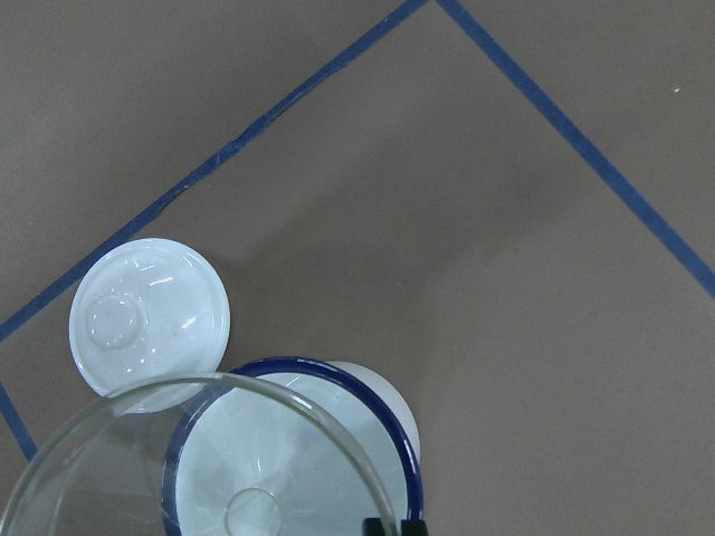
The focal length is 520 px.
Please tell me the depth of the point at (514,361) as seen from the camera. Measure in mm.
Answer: around 296 mm
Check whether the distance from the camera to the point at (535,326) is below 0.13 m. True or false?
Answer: false
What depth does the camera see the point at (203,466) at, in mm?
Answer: around 205 mm
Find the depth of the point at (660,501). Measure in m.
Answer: around 0.27 m
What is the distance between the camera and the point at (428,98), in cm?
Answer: around 32 cm
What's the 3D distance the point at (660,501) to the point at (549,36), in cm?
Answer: around 27 cm
